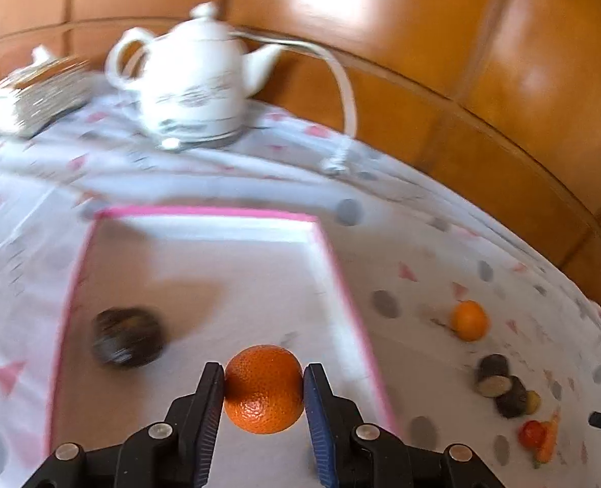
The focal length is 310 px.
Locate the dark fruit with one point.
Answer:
(128,337)

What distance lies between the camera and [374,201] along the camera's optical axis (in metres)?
0.354

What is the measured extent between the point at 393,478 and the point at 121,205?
0.304 metres

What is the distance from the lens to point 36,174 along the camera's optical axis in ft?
0.885

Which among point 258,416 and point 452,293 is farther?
point 452,293

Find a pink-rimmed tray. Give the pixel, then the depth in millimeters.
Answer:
(331, 267), 241 millimeters

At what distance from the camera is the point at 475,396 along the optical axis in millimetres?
232

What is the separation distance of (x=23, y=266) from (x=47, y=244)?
0.100 ft

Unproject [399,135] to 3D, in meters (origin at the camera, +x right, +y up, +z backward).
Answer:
(0.162, 0.178, -0.468)

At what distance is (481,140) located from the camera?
430 mm

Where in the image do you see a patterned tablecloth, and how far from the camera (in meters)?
(443, 261), 0.369 meters

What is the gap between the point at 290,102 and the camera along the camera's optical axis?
0.473 meters

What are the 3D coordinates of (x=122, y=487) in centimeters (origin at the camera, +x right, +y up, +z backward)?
(-3.4, -4.7, -4.0)

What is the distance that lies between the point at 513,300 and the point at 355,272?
280 millimetres

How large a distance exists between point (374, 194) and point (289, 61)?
0.804ft

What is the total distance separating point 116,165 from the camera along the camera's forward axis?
1.014ft

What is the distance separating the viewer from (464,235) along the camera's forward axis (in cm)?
38.5

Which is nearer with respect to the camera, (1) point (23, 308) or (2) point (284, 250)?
(1) point (23, 308)

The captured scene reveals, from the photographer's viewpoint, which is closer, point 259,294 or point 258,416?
point 258,416

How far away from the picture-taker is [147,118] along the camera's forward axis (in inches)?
13.96
